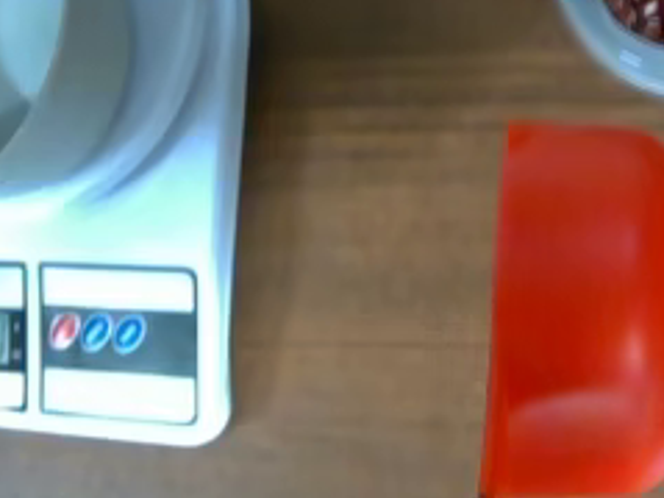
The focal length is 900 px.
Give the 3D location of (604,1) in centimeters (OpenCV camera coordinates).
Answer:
(7.2, -6.6, 23.0)

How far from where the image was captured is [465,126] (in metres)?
0.312

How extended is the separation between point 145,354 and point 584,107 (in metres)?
0.177

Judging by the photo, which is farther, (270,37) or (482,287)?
(270,37)

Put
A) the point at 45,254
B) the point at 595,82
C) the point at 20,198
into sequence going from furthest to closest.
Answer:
the point at 45,254, the point at 20,198, the point at 595,82

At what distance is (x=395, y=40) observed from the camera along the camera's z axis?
327 millimetres

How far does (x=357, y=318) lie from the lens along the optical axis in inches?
12.73

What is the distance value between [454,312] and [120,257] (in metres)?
0.122

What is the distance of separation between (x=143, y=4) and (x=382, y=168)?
0.326 ft

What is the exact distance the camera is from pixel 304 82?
0.342 metres

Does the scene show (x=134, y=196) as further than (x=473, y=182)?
Yes

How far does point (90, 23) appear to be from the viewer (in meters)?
0.296

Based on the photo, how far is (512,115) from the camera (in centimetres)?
30.4

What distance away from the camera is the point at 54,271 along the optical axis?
0.355 meters

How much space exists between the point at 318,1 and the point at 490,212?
0.106 m

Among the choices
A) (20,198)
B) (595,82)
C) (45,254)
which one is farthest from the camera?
(45,254)

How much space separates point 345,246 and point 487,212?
54 mm

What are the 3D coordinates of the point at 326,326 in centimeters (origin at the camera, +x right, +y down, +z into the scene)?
(0.0, 2.8, 32.8)

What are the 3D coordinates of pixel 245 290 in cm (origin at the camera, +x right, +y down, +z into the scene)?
(-3.0, 1.5, 34.4)

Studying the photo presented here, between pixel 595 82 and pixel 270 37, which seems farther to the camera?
pixel 270 37

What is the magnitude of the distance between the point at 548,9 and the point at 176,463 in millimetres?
213

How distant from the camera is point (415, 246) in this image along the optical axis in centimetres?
31.6

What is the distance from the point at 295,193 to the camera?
0.339m
